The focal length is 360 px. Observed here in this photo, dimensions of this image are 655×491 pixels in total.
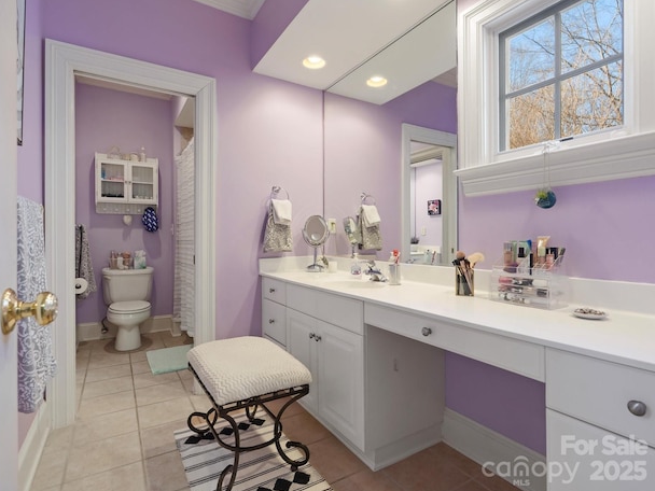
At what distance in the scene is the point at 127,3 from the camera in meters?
2.17

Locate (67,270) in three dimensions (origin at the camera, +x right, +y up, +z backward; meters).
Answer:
(-1.47, -0.14, -2.02)

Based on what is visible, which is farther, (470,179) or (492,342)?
(470,179)

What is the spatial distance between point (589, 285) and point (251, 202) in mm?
2038

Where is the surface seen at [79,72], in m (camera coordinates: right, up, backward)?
(-1.45, 1.01, -2.07)

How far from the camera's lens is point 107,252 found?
3.71 meters

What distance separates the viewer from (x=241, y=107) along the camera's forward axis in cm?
255

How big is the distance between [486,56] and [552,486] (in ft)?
5.48

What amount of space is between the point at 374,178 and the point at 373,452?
161cm

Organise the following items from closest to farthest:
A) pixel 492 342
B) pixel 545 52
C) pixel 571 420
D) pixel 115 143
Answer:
pixel 571 420, pixel 492 342, pixel 545 52, pixel 115 143

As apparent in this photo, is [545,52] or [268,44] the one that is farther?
[268,44]

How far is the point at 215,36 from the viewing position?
2466 mm

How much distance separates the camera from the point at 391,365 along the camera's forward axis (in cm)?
167

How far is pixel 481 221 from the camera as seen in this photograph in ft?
5.51

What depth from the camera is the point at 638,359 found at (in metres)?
0.77

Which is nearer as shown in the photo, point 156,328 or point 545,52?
point 545,52

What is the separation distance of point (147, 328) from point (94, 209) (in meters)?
1.36

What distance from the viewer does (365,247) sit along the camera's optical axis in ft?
8.16

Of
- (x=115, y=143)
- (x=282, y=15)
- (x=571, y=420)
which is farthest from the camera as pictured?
(x=115, y=143)

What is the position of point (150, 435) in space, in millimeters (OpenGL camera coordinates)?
(-945, -1014, -1921)

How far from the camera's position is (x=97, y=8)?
2.09 m

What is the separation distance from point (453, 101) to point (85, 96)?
365cm

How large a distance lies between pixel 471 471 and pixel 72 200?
250 centimetres
